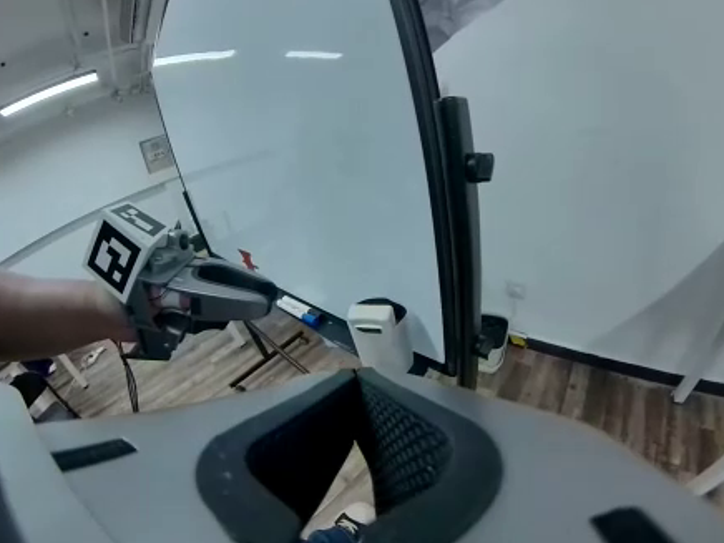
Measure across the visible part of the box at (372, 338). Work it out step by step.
Real span ≈ 6.9 cm
Edges: (354, 342), (408, 333)
Span in pixels = √((408 - 354)² + (342 - 333)²) = 55 px
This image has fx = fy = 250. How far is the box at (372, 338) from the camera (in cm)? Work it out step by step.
Depth = focal length × real span / span in pixels = 250 × 6.9 / 55 = 31.4 cm
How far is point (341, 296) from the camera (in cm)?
42.7
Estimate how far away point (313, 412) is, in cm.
7.6
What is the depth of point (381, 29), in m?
0.177
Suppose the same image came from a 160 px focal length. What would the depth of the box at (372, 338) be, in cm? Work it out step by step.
Depth = focal length × real span / span in pixels = 160 × 6.9 / 55 = 20.1 cm
